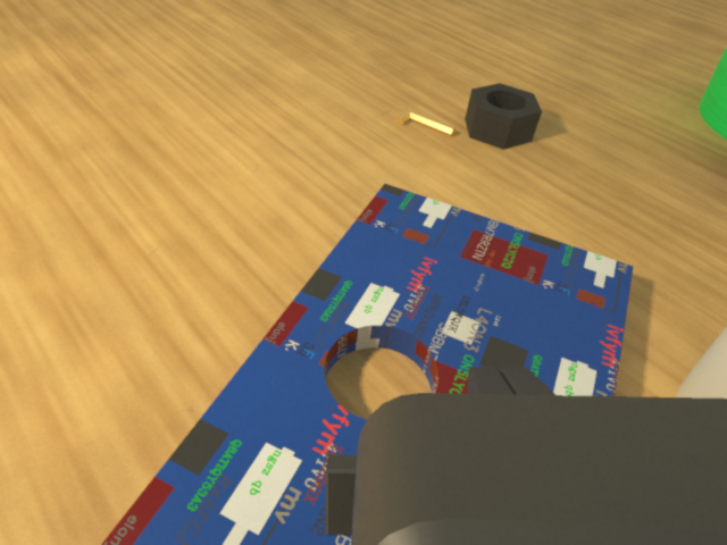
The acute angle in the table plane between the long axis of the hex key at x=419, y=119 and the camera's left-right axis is 35 deg.
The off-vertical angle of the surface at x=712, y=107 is 5 deg.
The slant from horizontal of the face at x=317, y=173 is 0 deg.
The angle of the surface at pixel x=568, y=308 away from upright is 90 deg.
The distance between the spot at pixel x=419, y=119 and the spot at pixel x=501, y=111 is 5.0 cm.
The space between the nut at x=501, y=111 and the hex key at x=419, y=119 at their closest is 0.9 cm.
